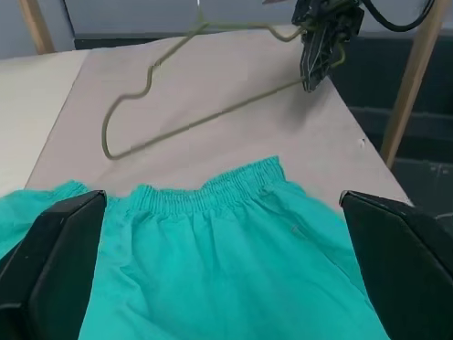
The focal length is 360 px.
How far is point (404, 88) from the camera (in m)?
0.816
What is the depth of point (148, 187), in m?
0.327
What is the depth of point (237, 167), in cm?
38.1
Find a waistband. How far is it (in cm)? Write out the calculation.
Location: (240, 185)
Edges: (130, 208), (283, 174)
Apparent size = sqrt((283 - 130)**2 + (208 - 174)**2) = 157 px
Real size ~ 14.0 cm
Depth = focal length * real size / apparent size = 360 * 14.0 / 157 = 32.1 cm
